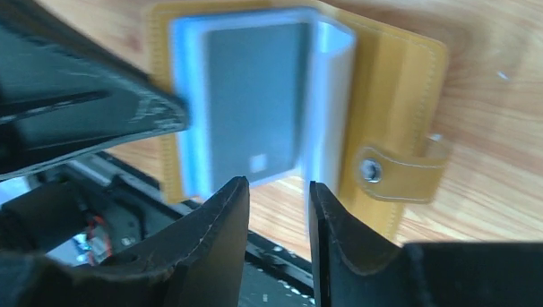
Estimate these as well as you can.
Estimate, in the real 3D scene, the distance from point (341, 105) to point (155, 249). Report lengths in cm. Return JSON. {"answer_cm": 11.0}
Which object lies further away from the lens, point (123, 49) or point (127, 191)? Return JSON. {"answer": "point (127, 191)"}
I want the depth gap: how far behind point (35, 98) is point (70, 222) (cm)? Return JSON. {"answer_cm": 23.7}
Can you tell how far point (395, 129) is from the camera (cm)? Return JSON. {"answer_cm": 15.3}
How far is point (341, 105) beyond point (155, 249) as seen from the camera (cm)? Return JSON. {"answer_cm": 8.4}
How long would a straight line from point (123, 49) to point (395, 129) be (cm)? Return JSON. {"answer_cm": 22.1}
